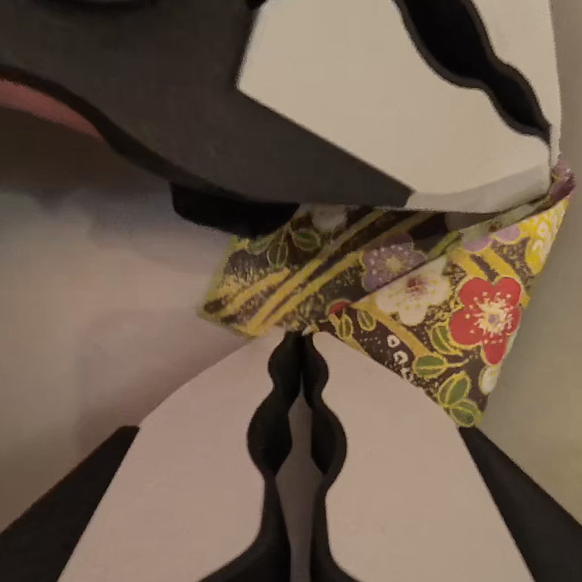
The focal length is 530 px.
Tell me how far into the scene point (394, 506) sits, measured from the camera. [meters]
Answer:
About 0.074 meters from the camera.
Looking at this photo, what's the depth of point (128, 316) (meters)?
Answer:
It's roughly 0.165 meters from the lens.
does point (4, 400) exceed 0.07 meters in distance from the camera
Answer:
Yes
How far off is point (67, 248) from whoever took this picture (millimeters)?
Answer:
174 millimeters.
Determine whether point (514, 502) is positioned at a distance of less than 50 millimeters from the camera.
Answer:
No
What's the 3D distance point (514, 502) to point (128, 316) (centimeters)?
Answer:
12.5 centimeters
